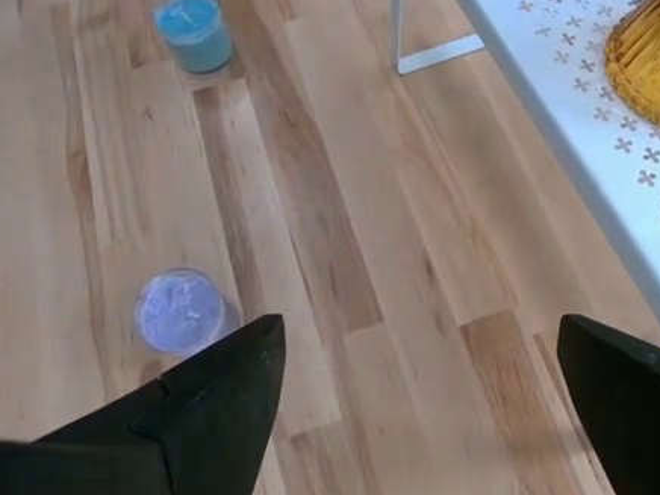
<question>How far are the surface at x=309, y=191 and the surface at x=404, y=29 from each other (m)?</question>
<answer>around 0.173m</answer>
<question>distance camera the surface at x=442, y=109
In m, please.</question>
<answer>around 0.380m</answer>
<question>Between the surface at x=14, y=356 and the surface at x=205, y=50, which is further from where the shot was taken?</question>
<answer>the surface at x=205, y=50</answer>
